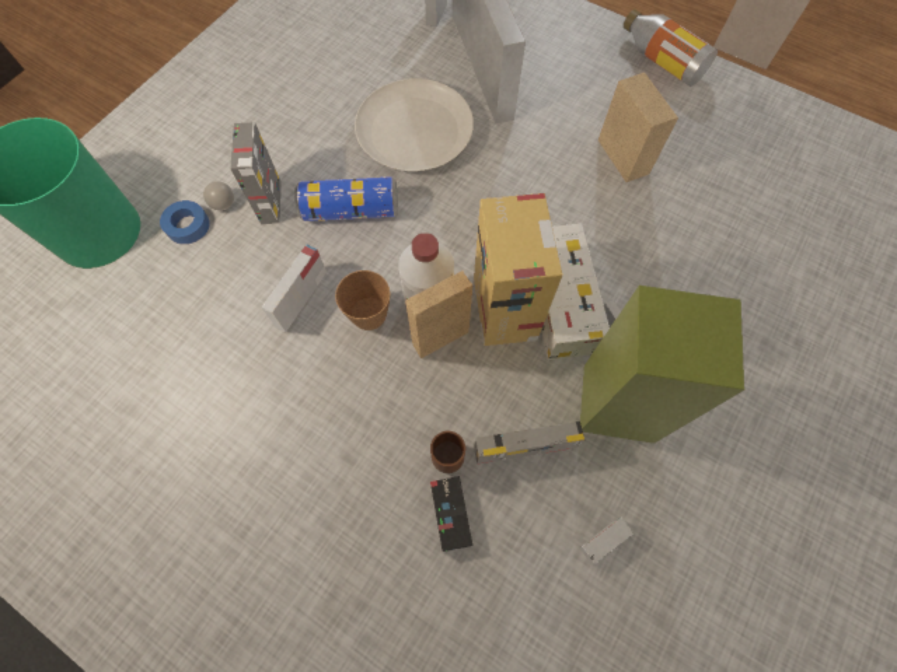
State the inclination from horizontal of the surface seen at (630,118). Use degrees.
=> 90
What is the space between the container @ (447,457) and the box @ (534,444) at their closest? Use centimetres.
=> 1.3
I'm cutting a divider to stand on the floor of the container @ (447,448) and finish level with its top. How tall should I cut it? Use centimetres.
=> 4.9
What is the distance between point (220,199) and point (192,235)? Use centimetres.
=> 6.2
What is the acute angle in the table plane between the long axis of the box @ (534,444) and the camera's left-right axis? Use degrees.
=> 9
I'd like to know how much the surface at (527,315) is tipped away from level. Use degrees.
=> 90
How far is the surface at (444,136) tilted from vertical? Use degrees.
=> 90
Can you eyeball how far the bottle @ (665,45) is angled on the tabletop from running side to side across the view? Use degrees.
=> 47
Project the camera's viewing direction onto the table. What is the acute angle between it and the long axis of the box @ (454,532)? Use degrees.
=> 11
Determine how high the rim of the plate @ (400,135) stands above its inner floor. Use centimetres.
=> 1.7
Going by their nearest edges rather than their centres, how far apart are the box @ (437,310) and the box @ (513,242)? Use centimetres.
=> 1.7
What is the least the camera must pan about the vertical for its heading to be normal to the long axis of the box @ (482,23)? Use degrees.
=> 74
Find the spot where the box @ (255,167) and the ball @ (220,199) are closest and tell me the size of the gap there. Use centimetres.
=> 3.4
